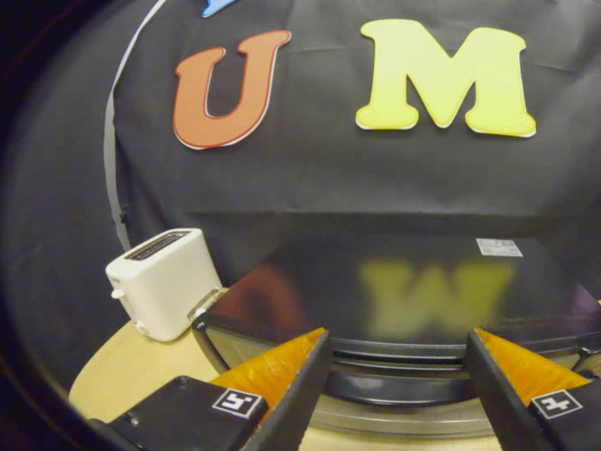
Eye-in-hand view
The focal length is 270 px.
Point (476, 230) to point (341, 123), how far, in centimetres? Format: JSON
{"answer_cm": 35.1}
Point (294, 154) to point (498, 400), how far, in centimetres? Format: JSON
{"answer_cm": 52.7}
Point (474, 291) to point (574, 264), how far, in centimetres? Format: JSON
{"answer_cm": 47.7}
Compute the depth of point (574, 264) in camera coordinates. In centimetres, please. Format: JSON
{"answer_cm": 35.3}
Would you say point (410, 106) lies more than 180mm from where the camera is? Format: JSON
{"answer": true}
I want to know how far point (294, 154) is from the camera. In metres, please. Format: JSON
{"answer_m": 0.524}
